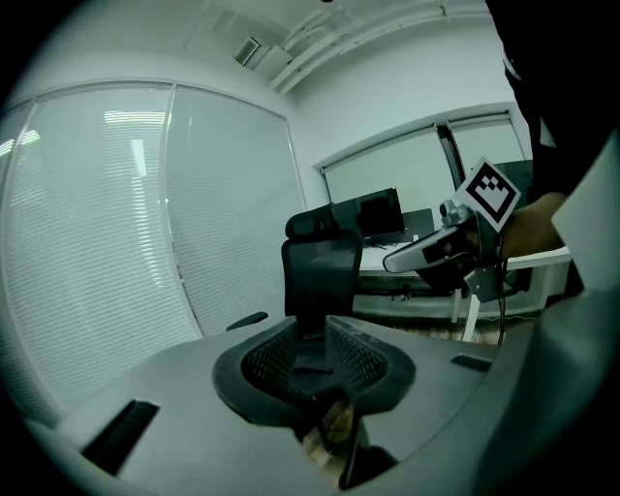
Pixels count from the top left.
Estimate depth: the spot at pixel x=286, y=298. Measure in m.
0.886 meters
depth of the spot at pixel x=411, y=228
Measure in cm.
111.8 centimeters
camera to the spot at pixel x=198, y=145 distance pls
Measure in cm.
73.2 centimeters
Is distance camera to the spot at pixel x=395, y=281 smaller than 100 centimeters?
no
